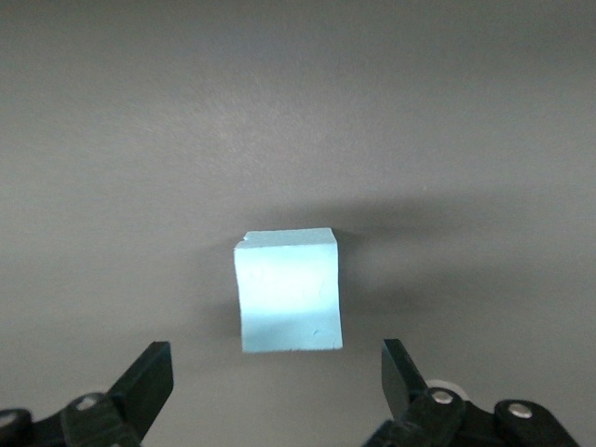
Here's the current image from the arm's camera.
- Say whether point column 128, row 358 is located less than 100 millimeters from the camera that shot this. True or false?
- false
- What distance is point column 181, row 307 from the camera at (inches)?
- 10.2 inches from the camera.
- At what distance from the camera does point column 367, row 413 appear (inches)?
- Estimated at 10.5 inches.
